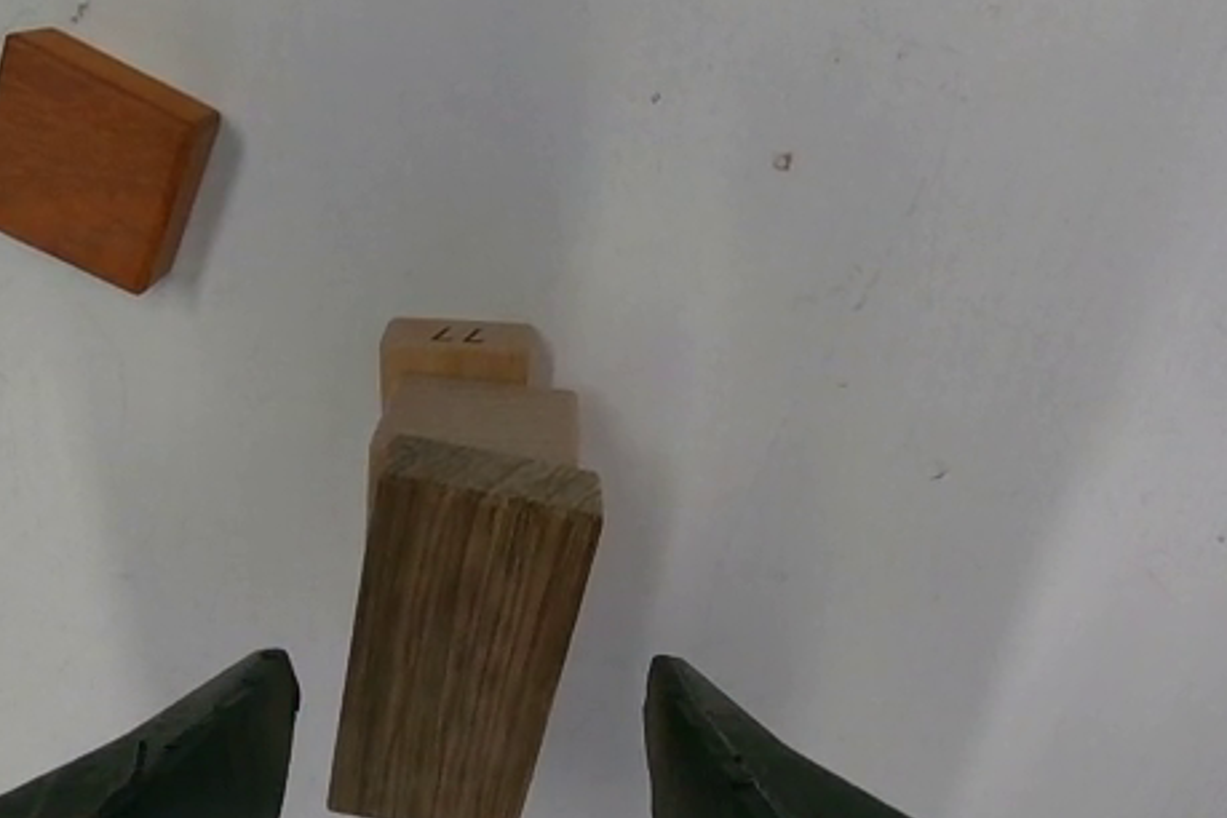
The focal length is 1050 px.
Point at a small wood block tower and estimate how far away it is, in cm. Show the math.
Position in the image: (485, 509)
Edge pixels: (364, 566), (585, 592)
Size in the image = sqrt((585 - 364)**2 + (592 - 566)**2) = 223 px
Actual size ~ 2.9 cm
Distance from the camera = focal length * actual size / size in the image = 1050 * 2.9 / 223 = 13.7 cm
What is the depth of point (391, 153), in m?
0.169
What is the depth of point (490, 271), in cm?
17.7
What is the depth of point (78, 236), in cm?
16.4
